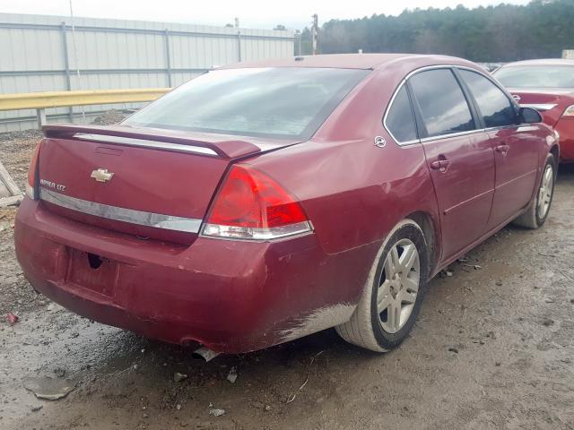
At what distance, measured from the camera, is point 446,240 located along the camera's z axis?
3416 mm

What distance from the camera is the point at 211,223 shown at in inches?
88.7

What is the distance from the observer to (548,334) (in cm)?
327

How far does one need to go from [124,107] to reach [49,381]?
1273 centimetres

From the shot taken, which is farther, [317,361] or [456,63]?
[456,63]

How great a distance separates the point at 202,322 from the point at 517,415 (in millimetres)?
1470

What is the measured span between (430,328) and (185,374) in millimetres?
1467

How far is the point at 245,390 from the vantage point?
2.72 m

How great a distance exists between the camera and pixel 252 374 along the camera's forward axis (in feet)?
9.36

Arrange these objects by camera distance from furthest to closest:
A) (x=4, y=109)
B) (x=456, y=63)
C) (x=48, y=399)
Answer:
(x=4, y=109) > (x=456, y=63) > (x=48, y=399)

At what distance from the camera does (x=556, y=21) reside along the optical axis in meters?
53.8

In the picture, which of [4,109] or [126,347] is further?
[4,109]

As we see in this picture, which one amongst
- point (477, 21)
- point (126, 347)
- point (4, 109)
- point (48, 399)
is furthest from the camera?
point (477, 21)

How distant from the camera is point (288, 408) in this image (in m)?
2.57

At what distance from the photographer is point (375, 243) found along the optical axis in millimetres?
2686

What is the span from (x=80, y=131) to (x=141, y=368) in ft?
4.03

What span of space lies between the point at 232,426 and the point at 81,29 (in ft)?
45.5

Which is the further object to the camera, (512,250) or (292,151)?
(512,250)

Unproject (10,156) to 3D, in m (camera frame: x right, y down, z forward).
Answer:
(-3.99, -0.85, 8.15)

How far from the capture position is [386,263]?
9.51ft

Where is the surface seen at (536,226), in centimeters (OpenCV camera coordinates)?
(232, 10, 524)

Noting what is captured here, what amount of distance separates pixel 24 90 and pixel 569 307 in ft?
42.2

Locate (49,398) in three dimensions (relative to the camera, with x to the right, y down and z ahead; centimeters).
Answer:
(-111, 86, 265)
